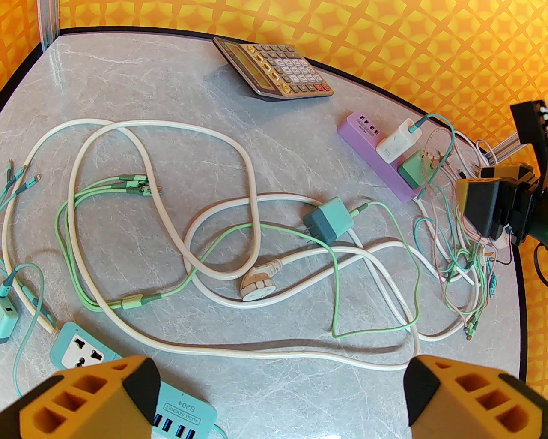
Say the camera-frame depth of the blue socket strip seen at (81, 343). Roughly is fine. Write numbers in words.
Nineteen centimetres.
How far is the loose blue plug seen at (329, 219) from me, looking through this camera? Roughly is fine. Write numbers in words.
Thirty-two centimetres.
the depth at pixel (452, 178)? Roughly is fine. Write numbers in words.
Fifty-one centimetres.
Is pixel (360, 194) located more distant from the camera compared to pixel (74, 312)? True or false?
True.
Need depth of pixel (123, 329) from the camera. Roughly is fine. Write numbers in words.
Twenty-three centimetres.
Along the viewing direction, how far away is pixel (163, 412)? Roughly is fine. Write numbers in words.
Twenty centimetres.
